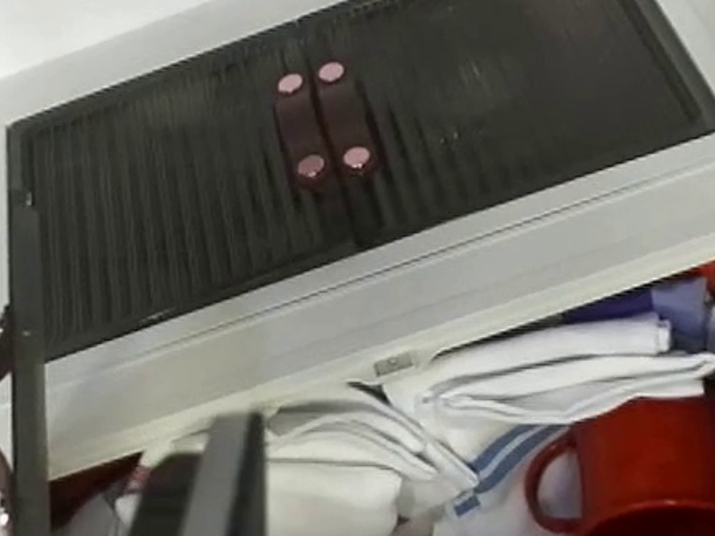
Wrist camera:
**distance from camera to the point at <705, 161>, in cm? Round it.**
About 59 cm.

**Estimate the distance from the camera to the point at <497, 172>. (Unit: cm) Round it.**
Roughly 63 cm.

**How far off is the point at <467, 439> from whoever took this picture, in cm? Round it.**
Around 62 cm.

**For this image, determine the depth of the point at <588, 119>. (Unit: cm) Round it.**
63 cm, roughly.

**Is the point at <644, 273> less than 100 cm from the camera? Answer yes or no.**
yes

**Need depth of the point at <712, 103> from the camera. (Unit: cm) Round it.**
The camera is 61 cm from the point at <712, 103>.

